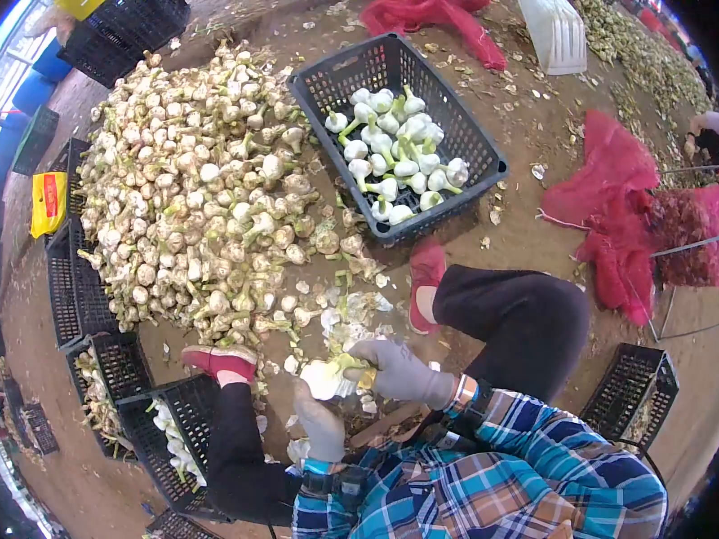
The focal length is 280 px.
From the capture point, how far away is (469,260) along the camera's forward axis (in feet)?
2.231

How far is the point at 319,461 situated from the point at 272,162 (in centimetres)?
64.5

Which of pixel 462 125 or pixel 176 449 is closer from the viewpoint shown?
pixel 462 125

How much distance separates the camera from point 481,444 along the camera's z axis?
0.983ft

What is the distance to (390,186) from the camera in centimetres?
63.9

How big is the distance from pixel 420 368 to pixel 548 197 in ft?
2.235

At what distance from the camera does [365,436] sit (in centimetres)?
64.7

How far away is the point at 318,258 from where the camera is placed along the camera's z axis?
28.13 inches

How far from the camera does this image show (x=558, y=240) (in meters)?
0.670

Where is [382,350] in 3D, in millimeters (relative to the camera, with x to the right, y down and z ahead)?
(29, 100, 332)

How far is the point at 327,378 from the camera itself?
13.65 inches

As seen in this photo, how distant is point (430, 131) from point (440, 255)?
12.15 inches

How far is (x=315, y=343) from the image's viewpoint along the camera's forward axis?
2.369ft

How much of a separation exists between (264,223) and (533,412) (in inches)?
25.20

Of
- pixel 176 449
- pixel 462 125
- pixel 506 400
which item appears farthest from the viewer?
pixel 176 449

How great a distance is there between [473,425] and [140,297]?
0.876 metres

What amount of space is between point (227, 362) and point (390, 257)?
519 mm

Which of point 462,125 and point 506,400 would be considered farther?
point 462,125

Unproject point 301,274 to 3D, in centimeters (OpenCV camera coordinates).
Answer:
(-15.2, 1.4, 71.9)

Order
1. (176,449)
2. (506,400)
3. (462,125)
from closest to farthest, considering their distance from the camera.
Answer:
(506,400)
(462,125)
(176,449)

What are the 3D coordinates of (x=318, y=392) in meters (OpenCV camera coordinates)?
(-0.054, 0.167, 0.346)

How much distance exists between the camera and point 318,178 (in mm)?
719
